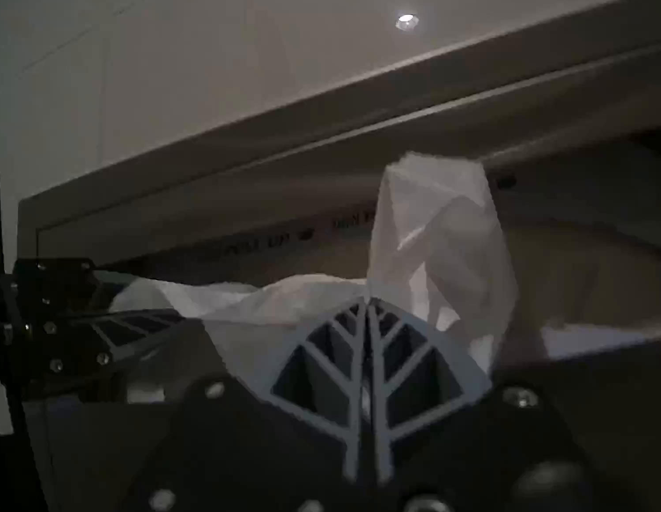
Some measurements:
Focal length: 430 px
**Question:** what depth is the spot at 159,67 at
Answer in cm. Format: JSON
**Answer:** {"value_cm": 25.6}

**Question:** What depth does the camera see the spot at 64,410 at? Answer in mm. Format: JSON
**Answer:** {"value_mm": 252}

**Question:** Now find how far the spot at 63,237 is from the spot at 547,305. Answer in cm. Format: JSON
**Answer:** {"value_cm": 27.8}

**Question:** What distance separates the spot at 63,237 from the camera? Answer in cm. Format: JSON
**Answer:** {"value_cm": 26.5}

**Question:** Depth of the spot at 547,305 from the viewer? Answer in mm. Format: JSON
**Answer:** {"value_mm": 187}

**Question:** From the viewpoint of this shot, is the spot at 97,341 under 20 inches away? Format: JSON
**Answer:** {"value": true}

